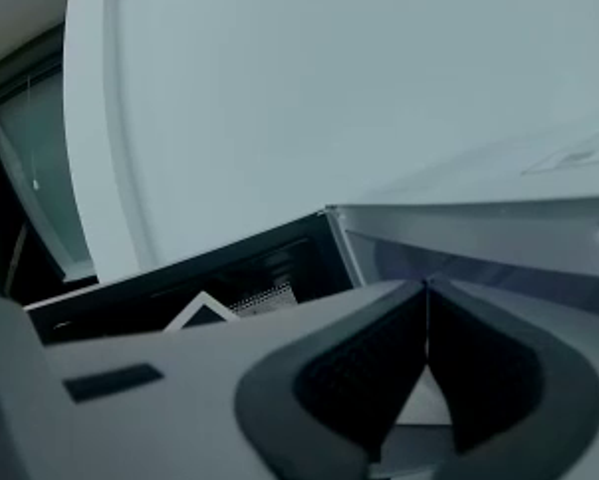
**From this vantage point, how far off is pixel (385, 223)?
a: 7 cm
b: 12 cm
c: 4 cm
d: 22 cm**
d

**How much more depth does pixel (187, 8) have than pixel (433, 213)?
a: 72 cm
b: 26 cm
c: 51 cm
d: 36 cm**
d

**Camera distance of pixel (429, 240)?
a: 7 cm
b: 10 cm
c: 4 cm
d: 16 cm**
d

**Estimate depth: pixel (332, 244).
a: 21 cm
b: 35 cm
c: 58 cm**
b

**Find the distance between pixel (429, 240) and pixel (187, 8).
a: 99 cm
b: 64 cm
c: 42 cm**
b

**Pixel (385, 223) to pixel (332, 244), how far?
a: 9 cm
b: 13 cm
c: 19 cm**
b

